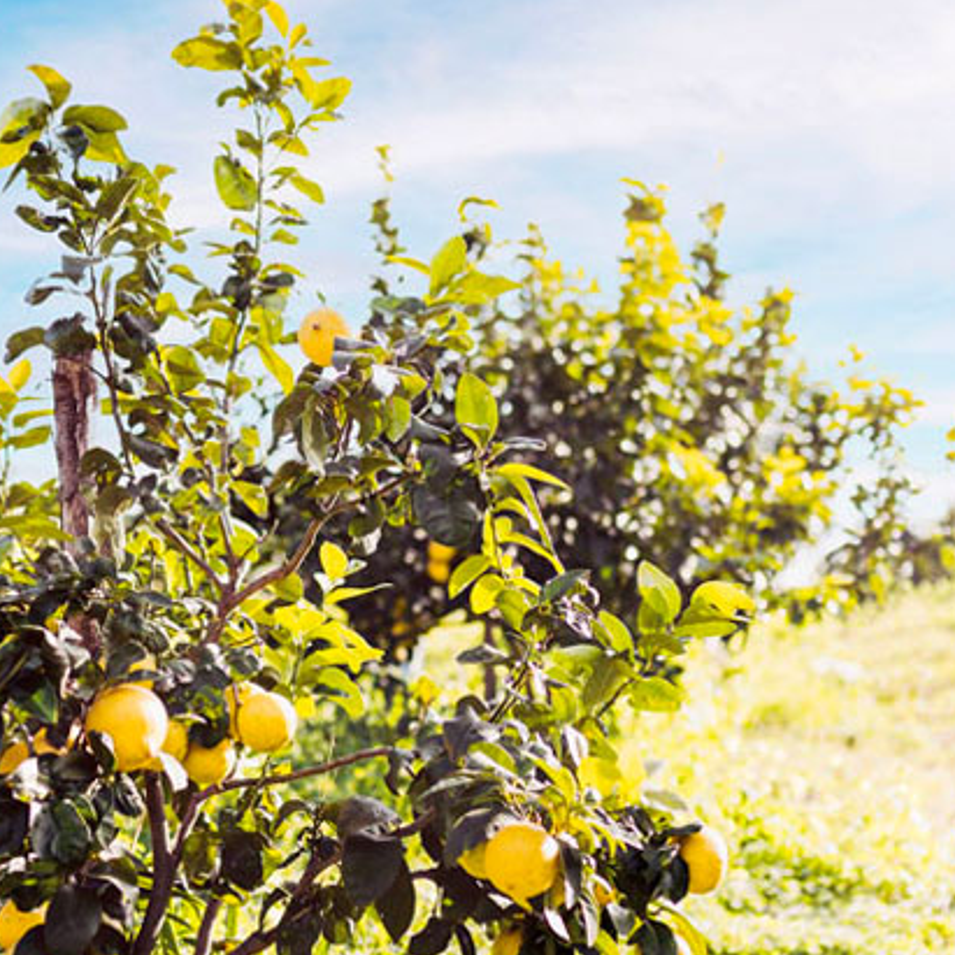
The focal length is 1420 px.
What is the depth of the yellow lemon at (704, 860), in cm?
186.8
